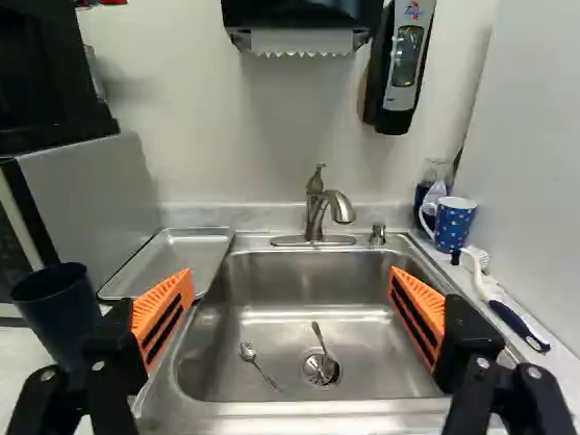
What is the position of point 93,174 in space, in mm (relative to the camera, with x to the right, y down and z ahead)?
(-406, -89, 507)

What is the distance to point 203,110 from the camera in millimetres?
705

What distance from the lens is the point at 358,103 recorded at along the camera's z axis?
27.83 inches

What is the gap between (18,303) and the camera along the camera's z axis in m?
0.30

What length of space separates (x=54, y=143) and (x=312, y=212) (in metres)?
0.57

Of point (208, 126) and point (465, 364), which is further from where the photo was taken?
point (208, 126)

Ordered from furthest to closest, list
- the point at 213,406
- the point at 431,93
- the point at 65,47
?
the point at 431,93, the point at 65,47, the point at 213,406

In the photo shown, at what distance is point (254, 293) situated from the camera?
751mm

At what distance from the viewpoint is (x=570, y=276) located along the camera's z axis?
42.3 centimetres

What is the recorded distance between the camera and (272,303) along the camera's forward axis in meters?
0.76

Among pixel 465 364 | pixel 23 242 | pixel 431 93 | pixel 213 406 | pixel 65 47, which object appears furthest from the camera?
pixel 431 93

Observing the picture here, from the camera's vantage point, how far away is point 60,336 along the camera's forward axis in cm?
33.8

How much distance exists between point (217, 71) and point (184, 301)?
68.0 centimetres

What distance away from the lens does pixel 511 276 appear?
543mm

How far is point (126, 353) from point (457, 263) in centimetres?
74.3

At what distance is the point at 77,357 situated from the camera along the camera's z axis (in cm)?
36.4

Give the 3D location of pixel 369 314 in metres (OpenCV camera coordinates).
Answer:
(0.237, 0.294, 0.747)

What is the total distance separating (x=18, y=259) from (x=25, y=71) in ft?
1.09

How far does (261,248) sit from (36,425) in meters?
0.66

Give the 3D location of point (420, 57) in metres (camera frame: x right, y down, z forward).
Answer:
(0.302, -0.371, 0.575)

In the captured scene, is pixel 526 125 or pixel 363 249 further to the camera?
pixel 363 249

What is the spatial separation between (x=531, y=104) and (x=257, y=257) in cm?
71.6
